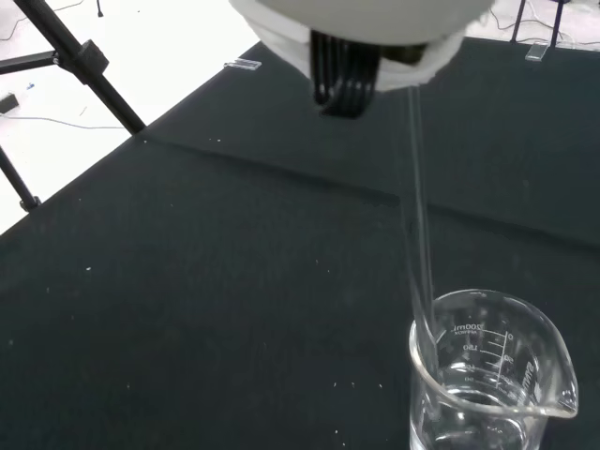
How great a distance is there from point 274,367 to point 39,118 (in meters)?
2.083

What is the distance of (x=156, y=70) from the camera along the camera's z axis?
241.9 centimetres

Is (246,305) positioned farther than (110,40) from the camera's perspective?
No

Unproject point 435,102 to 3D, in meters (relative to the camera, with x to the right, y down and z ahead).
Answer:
(0.141, -0.131, 0.610)

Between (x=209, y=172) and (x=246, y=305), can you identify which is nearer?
(x=246, y=305)

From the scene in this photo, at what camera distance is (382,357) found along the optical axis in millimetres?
373

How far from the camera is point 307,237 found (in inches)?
18.38

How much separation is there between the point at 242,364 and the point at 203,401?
1.36 inches

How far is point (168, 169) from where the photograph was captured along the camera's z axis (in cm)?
56.2

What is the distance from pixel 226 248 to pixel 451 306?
23.1cm

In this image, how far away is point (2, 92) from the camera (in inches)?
91.58

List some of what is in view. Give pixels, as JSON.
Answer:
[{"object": "glass rod", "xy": [419, 253]}, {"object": "beaker", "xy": [487, 375]}]

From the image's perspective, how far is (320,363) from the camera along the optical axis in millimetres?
374

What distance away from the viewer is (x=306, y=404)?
0.353 metres

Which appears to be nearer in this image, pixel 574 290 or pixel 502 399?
pixel 502 399

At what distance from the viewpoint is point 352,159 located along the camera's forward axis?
545 mm

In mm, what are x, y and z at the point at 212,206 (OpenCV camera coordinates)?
(-81, -17, 510)

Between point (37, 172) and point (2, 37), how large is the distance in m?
1.296
